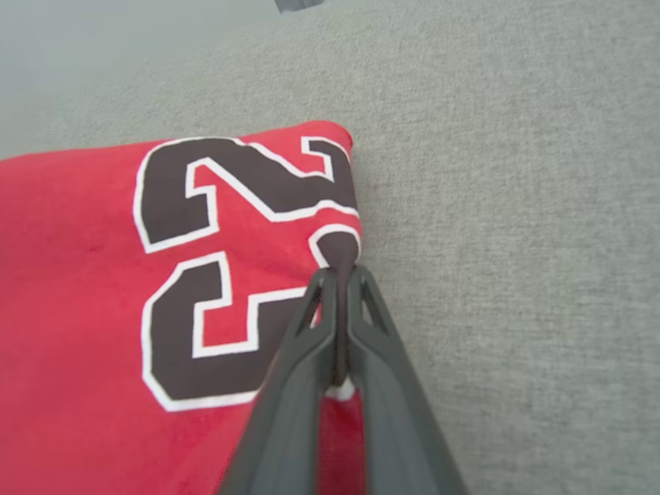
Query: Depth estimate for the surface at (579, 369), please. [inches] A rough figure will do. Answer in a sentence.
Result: Along the camera's viewing axis, the surface at (579, 369) is 4 in out.
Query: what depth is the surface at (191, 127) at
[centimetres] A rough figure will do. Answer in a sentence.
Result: The distance from the camera to the surface at (191, 127) is 22 cm.
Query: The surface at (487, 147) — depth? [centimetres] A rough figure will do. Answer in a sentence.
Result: From where the picture was taken, the surface at (487, 147) is about 15 cm away.
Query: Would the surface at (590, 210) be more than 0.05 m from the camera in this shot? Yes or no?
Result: yes
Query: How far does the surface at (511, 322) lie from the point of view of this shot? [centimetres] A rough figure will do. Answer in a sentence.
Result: Looking through the camera, the surface at (511, 322) is about 11 cm away.
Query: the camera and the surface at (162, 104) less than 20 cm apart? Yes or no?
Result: no
